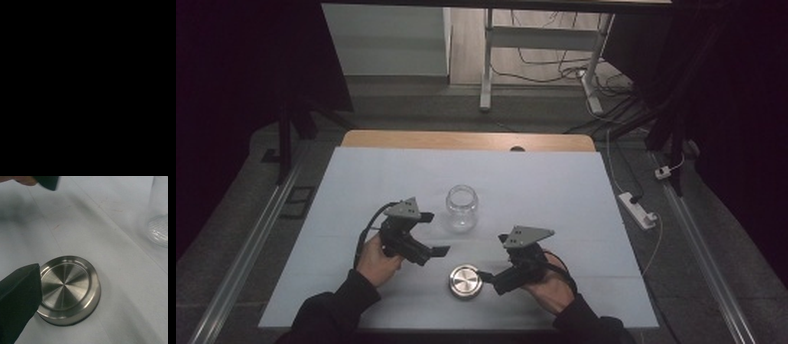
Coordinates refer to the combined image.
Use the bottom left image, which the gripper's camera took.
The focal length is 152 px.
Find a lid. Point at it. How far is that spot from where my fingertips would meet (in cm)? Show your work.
Where the fingertips would meet: at (113, 271), depth ≈ 11.2 cm
Lid: at (68, 288), depth ≈ 15.0 cm
Forward = object depth − fingertip depth = 15.0 − 11.2 = 3.8 cm
Right of the fingertips ≈ -4.1 cm
Down from the fingertips ≈ 2.0 cm
Distance = √(forward² + right² + down²) = √(3.8² + (-4.1)² + 2.0²) = 5.9 cm
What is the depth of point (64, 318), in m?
0.141
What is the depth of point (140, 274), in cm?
17.6
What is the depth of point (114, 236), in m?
0.215
